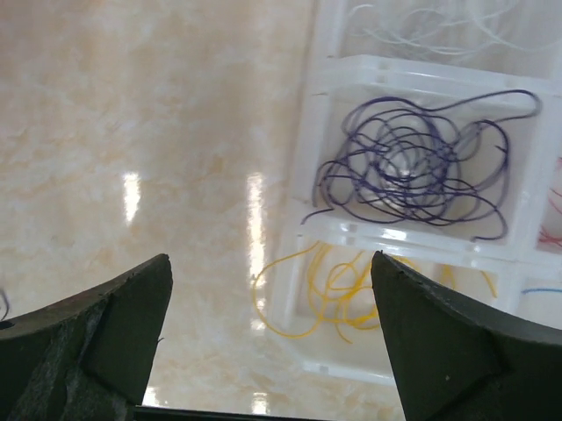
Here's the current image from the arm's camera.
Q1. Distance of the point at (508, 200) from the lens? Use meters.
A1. Its depth is about 0.260 m.

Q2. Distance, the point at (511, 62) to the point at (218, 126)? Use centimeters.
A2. It's about 26.0 cm.

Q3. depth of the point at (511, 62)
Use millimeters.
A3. It's roughly 275 mm from the lens.

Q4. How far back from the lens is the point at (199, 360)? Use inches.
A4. Somewhere near 14.9 in.

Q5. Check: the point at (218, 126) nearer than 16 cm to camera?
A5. No

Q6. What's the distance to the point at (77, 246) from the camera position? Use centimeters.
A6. It's roughly 37.4 cm from the lens.

